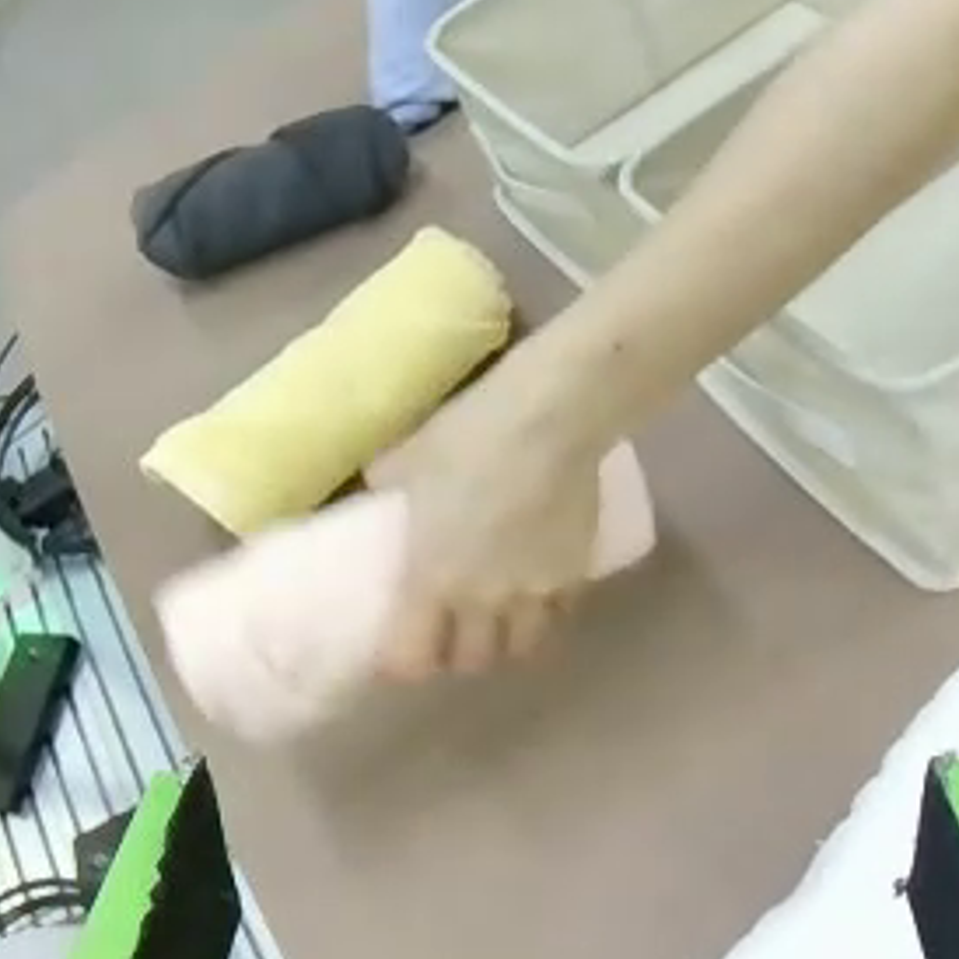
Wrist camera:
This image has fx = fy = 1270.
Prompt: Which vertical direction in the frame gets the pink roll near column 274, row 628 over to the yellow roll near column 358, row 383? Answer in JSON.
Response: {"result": "up"}

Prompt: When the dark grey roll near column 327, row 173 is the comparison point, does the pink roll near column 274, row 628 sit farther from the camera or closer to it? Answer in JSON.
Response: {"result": "closer"}

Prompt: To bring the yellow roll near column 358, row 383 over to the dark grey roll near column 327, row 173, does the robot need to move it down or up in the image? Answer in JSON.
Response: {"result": "up"}

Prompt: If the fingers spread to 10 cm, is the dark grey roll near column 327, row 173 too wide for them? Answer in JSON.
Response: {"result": false}

